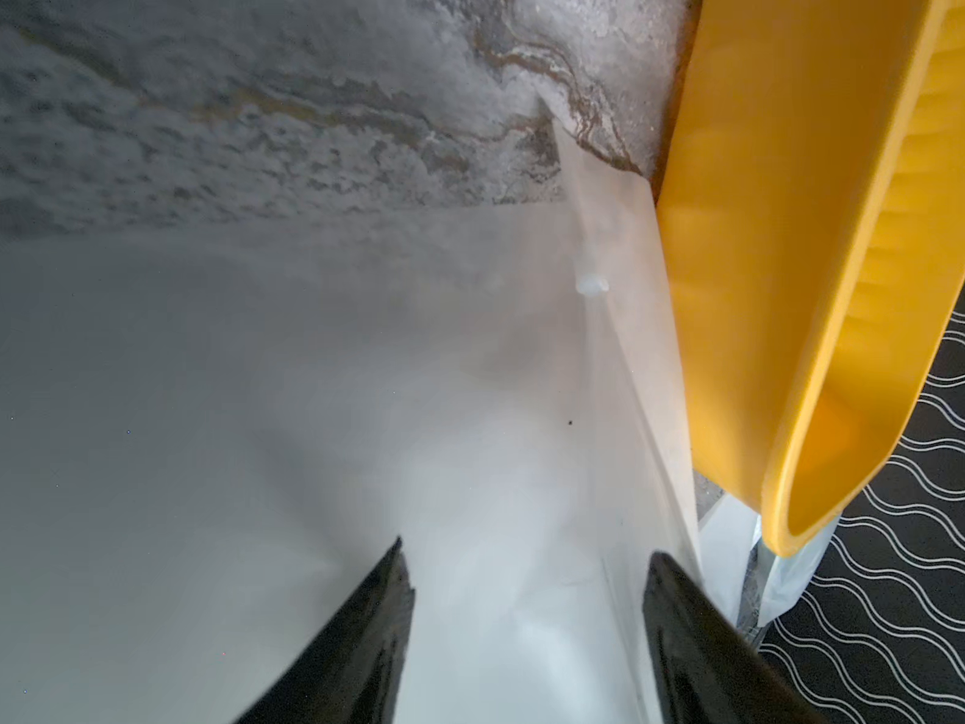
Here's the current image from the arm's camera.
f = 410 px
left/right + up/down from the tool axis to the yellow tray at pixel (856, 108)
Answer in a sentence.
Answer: In the wrist camera view, aligning the jaws with the yellow tray takes a move of 7.3 centimetres right and 9.1 centimetres up.
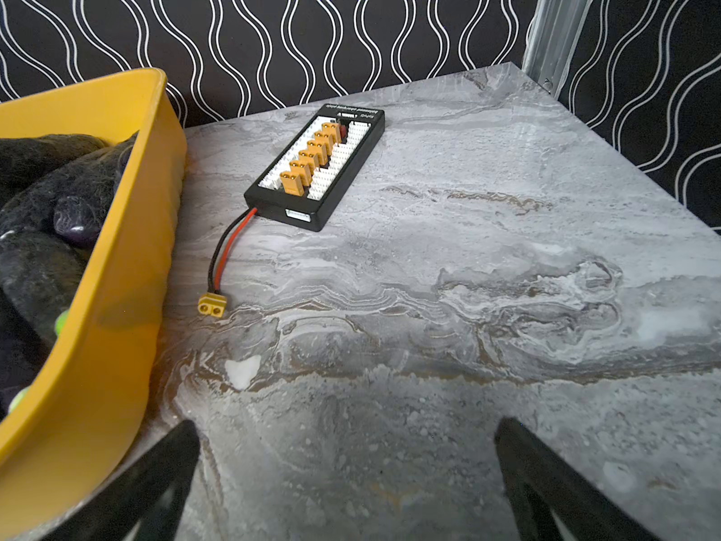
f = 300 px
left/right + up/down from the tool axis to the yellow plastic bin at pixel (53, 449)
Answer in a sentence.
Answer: In the wrist camera view, aligning the jaws with the yellow plastic bin takes a move of 10.6 centimetres left and 1.4 centimetres down.
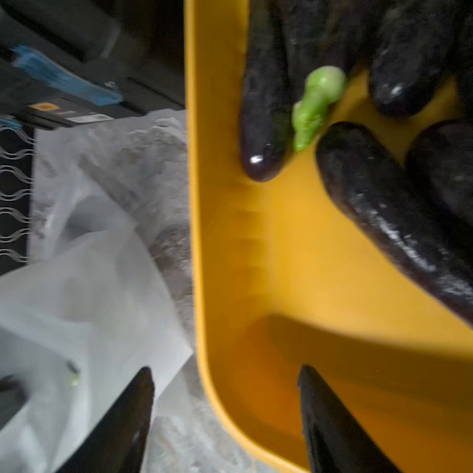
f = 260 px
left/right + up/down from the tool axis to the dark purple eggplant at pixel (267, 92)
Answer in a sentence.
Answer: In the wrist camera view, aligning the jaws with the dark purple eggplant at pixel (267, 92) takes a move of 2.6 centimetres right and 8.6 centimetres up.
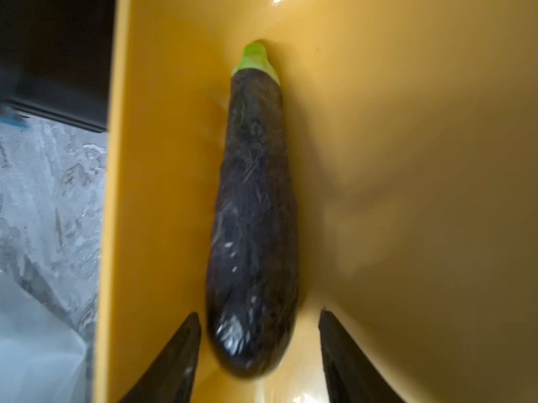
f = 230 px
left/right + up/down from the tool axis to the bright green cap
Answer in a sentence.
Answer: In the wrist camera view, aligning the jaws with the bright green cap takes a move of 0.4 centimetres left and 9.7 centimetres up.
